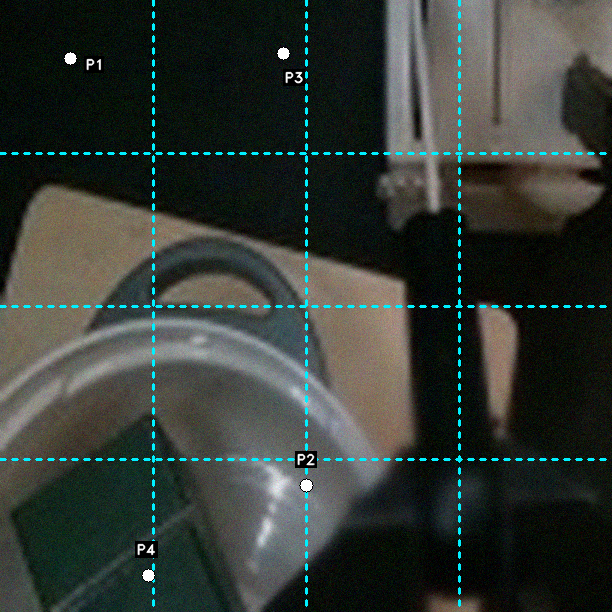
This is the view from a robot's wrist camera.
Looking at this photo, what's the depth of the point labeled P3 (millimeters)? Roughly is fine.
388
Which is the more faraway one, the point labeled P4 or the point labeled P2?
point labeled P2
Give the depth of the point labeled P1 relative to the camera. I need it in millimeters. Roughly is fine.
401
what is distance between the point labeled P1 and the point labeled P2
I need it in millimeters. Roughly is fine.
226
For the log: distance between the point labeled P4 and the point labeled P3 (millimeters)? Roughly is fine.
227
